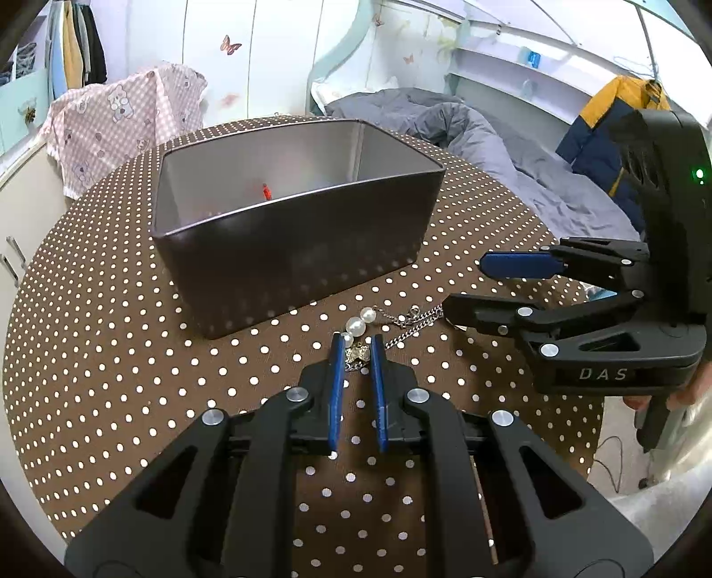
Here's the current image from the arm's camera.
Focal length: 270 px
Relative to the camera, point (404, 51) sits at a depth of 141.4 cm.
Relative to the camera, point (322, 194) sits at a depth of 10.3 cm.
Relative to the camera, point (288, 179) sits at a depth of 18.9 cm.
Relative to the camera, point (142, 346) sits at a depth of 11.0 cm.
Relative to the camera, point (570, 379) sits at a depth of 6.9 cm.
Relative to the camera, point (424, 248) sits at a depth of 19.2 cm.
